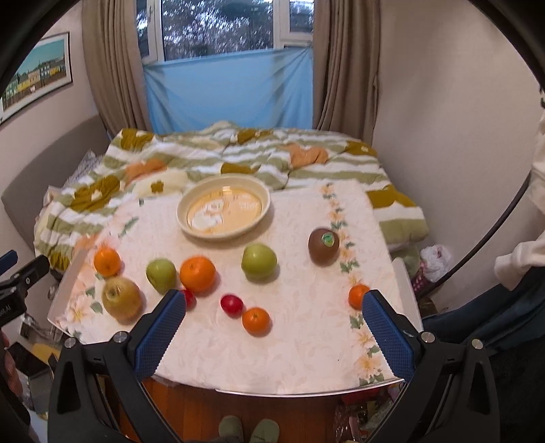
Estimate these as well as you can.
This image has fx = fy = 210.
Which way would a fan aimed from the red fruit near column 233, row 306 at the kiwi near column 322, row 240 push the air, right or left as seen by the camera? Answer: right
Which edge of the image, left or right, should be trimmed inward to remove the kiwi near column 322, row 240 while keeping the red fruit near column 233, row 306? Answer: right
